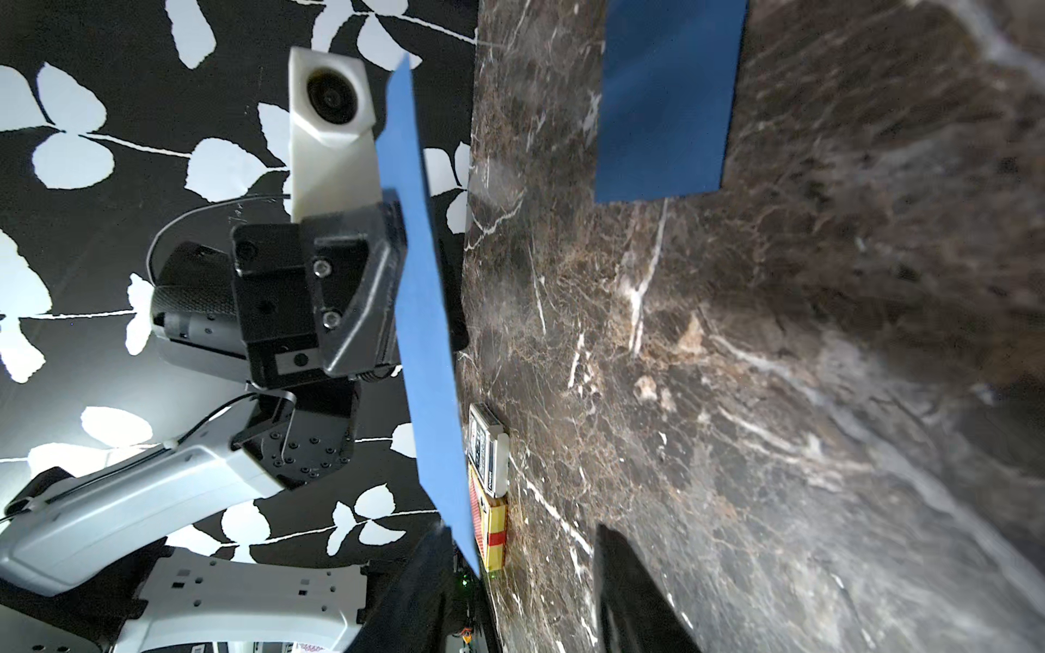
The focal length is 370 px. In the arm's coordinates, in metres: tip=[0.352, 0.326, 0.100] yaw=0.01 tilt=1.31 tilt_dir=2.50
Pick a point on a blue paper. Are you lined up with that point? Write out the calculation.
Blue paper: at (672, 42)
Spot straight below the gripper: (764, 515)
Gap right in the image ≈ -0.003 m
Gap up in the image ≈ 0.167 m
Image right, in the arm's axes = (cos(yaw), sin(yaw)) = (cos(0.01), sin(0.01)) = (1.000, 0.010)
Image up, in the arm's axes = (-sin(yaw), cos(yaw)) = (-0.010, 1.000)
Move = gap right × image right + gap up × image up = -0.003 × (1.000, 0.010) + 0.167 × (-0.010, 1.000) = (-0.005, 0.167) m
Target = tip + move = (0.352, 0.326) + (-0.005, 0.167) = (0.347, 0.493) m
Distance to move = √((-0.005)² + 0.167²) = 0.167 m
Lined up (within 0.02 m)? 0.167 ≥ 0.02, so no
